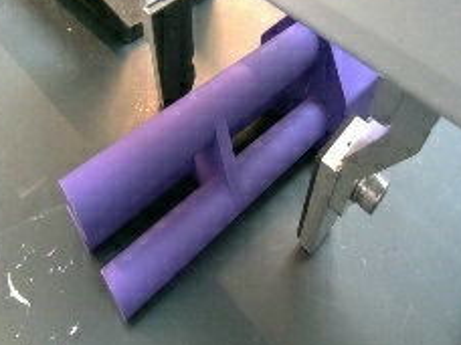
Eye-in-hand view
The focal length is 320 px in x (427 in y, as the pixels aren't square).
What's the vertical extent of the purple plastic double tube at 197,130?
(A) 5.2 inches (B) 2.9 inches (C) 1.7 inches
C

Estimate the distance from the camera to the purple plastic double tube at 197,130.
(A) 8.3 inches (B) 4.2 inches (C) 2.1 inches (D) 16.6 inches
B

